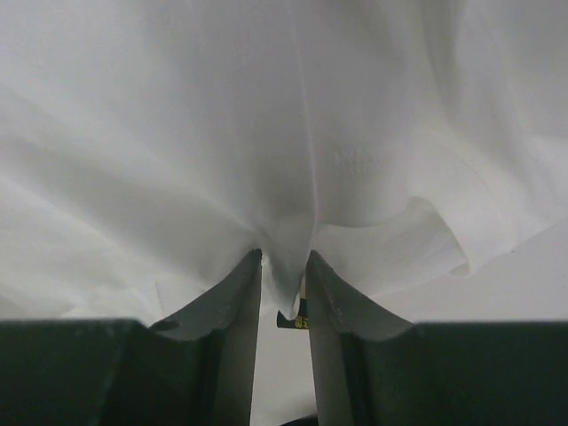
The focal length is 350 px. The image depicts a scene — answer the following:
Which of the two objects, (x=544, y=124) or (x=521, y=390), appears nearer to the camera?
(x=521, y=390)

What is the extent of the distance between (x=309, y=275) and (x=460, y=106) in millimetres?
86

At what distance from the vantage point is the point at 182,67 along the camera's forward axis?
105 millimetres

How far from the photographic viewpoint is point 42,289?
168 millimetres

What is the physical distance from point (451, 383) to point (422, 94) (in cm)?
10.5

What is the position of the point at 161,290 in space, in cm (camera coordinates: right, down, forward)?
(-6.3, 3.7, 17.8)

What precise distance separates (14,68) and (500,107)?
0.161 meters

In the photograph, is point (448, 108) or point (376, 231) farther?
point (376, 231)

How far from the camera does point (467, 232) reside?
0.565 feet

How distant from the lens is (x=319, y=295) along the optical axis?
0.117 metres

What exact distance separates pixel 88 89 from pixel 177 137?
30mm

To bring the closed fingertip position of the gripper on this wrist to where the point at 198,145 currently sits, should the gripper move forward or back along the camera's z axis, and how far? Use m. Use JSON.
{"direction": "back", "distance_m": 0.025}

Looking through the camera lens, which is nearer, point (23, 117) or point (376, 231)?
point (23, 117)

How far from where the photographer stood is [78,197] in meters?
0.135

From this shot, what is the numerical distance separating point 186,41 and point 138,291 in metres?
0.126

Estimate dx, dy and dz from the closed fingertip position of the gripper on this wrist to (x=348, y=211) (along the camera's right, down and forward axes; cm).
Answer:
(3.0, -2.0, 0.5)

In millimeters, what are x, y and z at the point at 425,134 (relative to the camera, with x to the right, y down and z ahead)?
(54, -32, 133)

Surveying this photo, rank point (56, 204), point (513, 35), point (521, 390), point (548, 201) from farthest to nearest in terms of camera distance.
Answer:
point (548, 201)
point (56, 204)
point (513, 35)
point (521, 390)

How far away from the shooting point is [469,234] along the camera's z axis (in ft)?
0.571

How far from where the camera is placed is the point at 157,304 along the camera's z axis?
18.4cm

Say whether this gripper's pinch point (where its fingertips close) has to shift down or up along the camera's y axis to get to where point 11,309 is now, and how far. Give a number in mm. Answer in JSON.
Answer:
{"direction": "down", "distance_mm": 29}

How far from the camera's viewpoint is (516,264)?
0.704 feet

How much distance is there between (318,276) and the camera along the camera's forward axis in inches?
5.00

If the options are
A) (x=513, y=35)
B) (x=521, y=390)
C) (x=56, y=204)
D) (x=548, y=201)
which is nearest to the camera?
(x=521, y=390)

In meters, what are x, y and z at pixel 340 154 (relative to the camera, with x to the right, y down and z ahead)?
(0.021, -0.024, 0.133)

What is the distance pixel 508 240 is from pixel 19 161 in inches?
8.91

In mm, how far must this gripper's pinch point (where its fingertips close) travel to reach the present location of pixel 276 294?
22
